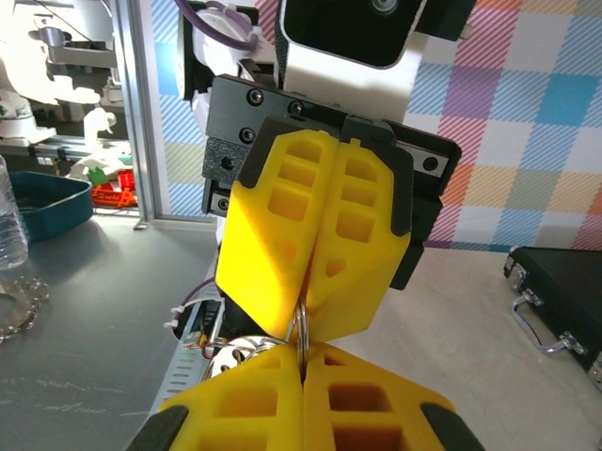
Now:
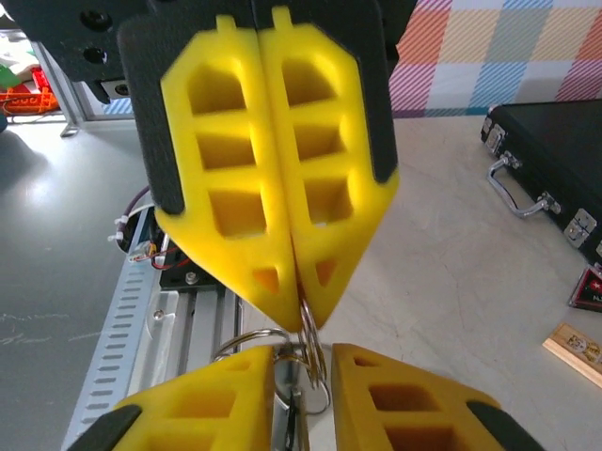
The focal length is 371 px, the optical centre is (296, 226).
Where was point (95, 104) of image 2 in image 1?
[166, 205]
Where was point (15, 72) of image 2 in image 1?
[106, 173]
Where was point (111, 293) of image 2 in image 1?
[162, 376]
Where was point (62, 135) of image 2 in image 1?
[134, 228]
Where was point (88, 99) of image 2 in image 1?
[162, 200]
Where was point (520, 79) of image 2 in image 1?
[538, 225]
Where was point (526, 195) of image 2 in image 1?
[550, 334]
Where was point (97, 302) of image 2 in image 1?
[149, 382]
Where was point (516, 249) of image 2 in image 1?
[542, 384]
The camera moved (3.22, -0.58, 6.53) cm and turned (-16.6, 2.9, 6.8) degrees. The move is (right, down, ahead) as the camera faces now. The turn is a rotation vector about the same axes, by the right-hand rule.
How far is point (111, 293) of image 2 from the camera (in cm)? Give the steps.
Same point in image 1: (162, 376)
Lens distortion: small
Corrected for the turn = (162, 376) rotated by (16.6, -2.9, -6.8) degrees = (163, 278)
Disparity in x = 163 - 111 = 52 px
Pixels from centre = 163 - 296 = -133 px
Depth = (focal length × move right - pixels from centre × move ahead) / disparity = (371 × 3.22 - (-133) × 6.53) / 52 = (1194.62 - (-868.49)) / 52 = 2063.11 / 52 = 39.7 cm
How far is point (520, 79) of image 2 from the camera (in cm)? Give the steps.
Same point in image 1: (538, 225)
Lens distortion: small
Corrected for the turn = (538, 225) rotated by (16.6, -2.9, -6.8) degrees = (516, 87)
Disparity in y = 87 - 79 = 8 px, too small to triangulate
Estimated depth ≈ 69.9 cm
